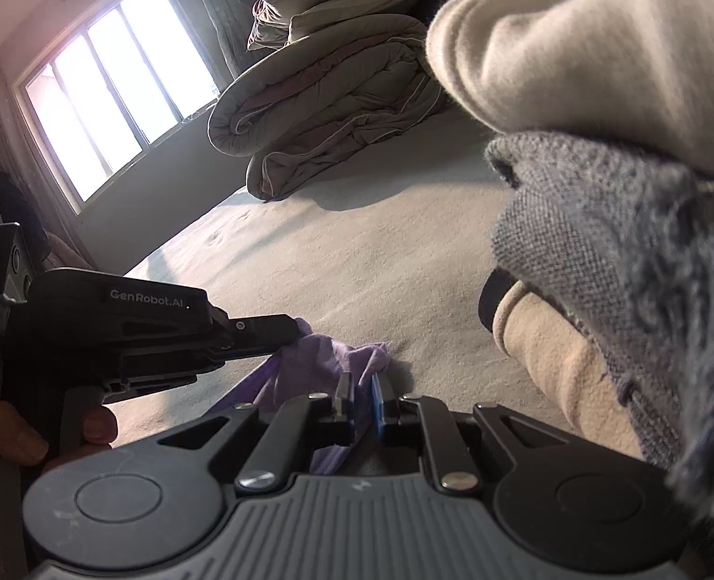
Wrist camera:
Query: Is it the spot at (x=178, y=424) or the spot at (x=488, y=305) that's closer to the camera?
Result: The spot at (x=488, y=305)
Query: How far is it from the spot at (x=178, y=424) over to the spot at (x=478, y=493) (mm)?
Result: About 234 millimeters
Query: Can you tell how far the spot at (x=211, y=35) is from the camera (mm)?
Result: About 1568 millimeters
